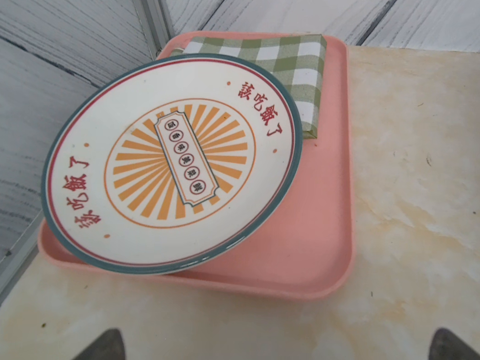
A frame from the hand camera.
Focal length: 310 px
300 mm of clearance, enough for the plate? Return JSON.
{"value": true}

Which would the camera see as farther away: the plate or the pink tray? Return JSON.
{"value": "plate"}

